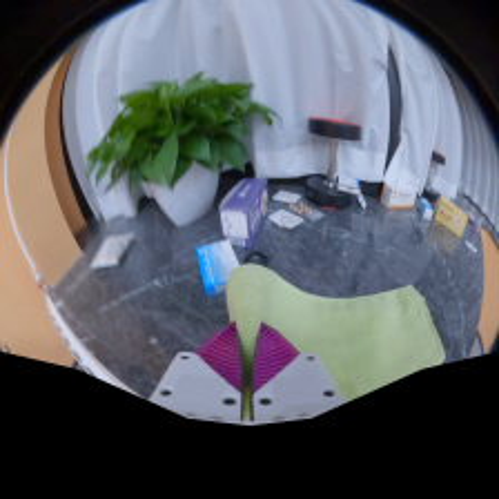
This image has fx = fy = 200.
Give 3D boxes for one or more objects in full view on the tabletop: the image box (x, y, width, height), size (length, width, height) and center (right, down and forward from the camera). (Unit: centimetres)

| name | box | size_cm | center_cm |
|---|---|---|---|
| blue and white box | [196, 241, 42, 55] | [11.1, 7.2, 2.6] | [-5.9, 3.4, 37.3] |

